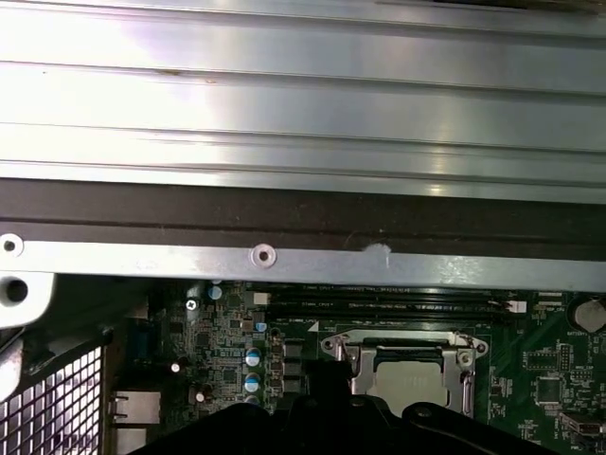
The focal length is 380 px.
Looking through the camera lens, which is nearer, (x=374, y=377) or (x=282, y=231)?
(x=282, y=231)

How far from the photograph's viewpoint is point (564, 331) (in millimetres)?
232

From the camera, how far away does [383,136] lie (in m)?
0.250

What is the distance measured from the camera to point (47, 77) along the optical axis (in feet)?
0.802

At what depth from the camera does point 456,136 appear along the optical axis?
25.1 centimetres

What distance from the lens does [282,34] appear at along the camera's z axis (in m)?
0.250

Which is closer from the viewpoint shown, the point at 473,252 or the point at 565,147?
the point at 473,252

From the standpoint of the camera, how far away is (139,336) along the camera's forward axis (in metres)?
0.212

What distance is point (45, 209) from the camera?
0.073m

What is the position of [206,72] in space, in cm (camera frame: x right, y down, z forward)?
(-6.4, -10.6, 24.8)

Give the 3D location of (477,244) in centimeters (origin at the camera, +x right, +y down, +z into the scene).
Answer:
(3.6, 0.2, 7.7)

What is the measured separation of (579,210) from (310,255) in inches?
2.29

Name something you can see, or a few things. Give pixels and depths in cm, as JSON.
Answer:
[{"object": "cpu", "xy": [412, 380], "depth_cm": 21.8}, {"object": "case wall", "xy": [285, 218], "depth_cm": 7.5}]

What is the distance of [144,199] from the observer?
0.074m

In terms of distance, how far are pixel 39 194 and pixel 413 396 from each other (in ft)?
0.699

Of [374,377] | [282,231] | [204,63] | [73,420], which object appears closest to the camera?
[282,231]

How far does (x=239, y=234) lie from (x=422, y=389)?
0.189 meters

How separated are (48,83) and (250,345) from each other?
21.6 cm
